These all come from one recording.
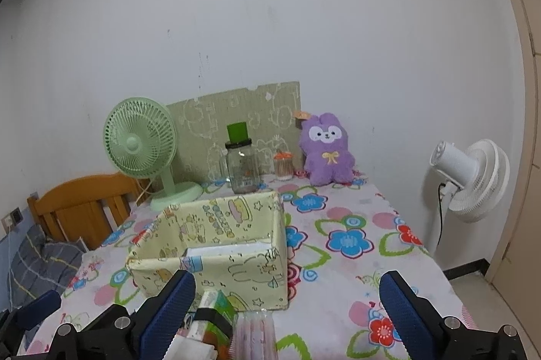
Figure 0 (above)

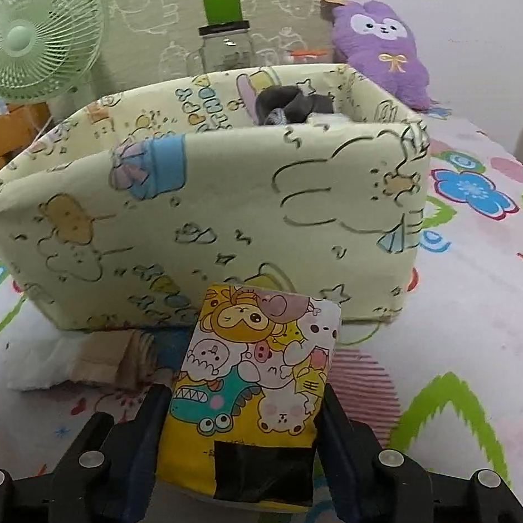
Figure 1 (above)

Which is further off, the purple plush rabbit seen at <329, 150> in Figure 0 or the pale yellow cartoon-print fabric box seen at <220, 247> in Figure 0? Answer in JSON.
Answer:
{"result": "purple plush rabbit"}
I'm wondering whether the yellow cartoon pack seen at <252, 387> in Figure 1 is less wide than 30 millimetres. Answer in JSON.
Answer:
{"result": false}
